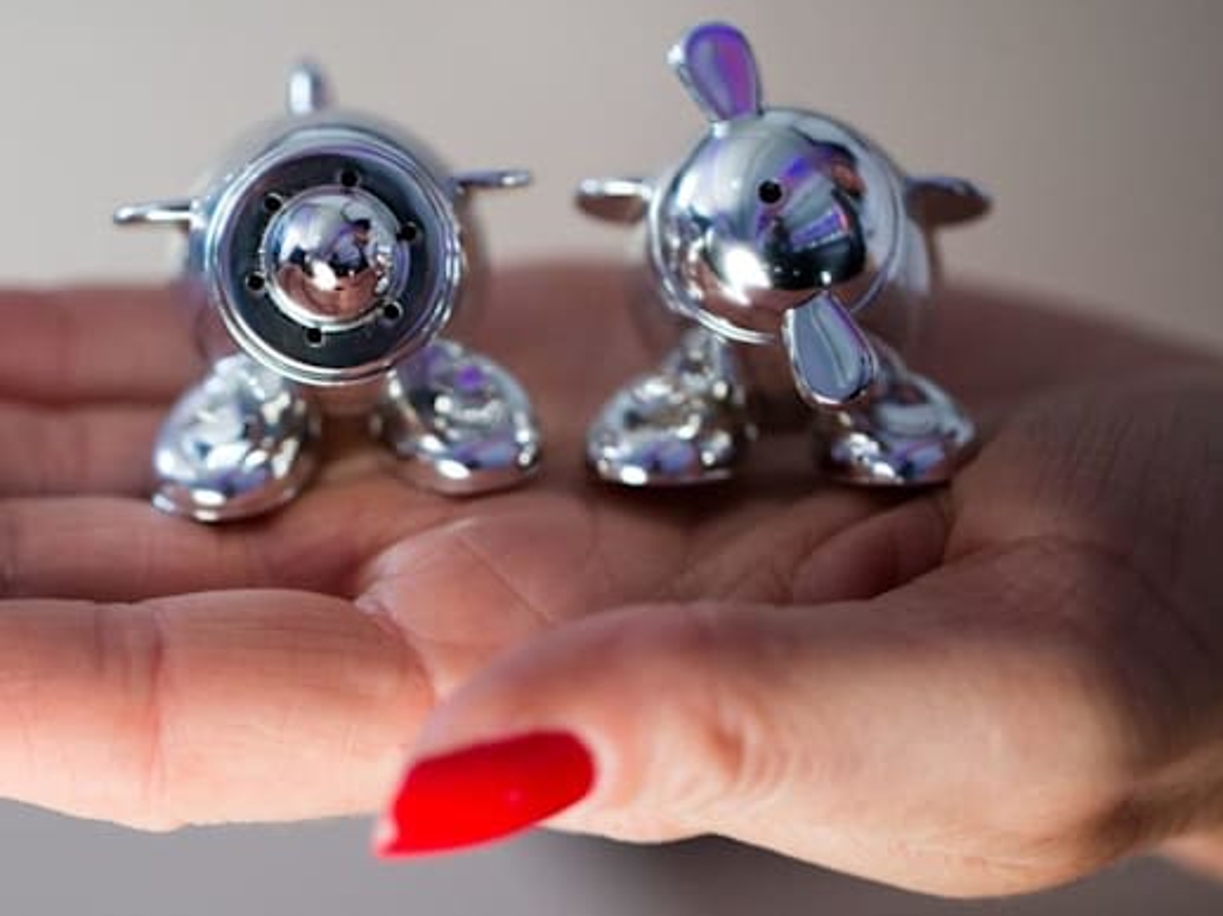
Q: Report the point-to-point distance between the chrome figurine at (775, 289) and point (381, 3). No need to be exact.
A: 5 inches
Q: For point (881, 674) and point (855, 435), which is farther from the camera?
A: point (855, 435)
Q: Point (381, 3) or the nose cone at (331, 256), farther from camera?
A: point (381, 3)
Q: Checking: how far is the nose cone at (331, 256) from point (855, 435)? No need to be exact.
A: 2 inches
Q: Work out how far the chrome figurine at (775, 289) is from the camera's viewpoint. No need to be exact.
A: 10 inches
